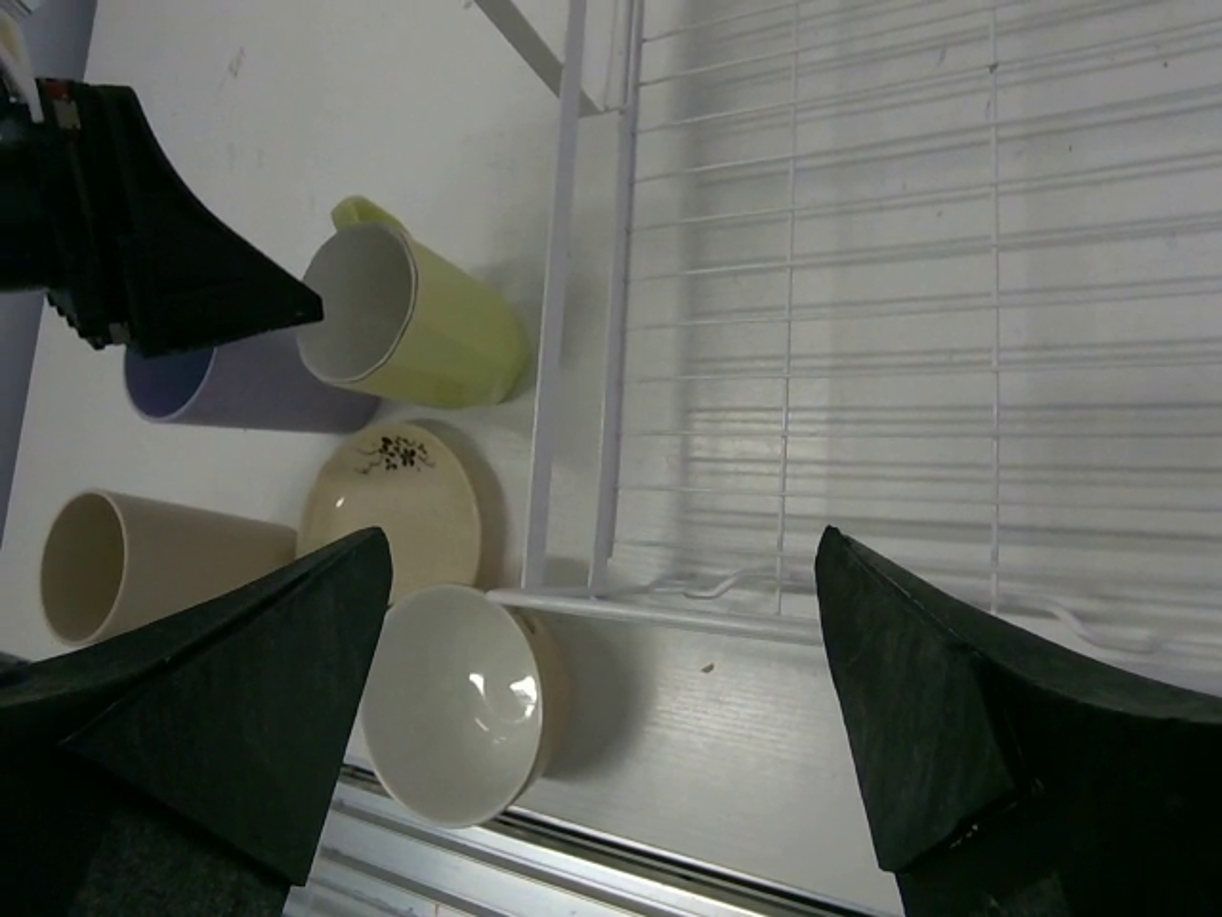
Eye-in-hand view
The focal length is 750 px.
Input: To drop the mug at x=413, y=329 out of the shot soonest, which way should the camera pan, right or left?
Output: right
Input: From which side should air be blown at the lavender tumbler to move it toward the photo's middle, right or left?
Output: left
